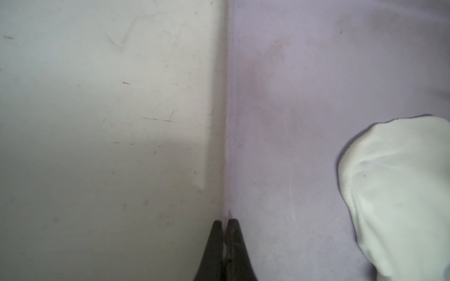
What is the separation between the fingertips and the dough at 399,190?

131 millimetres

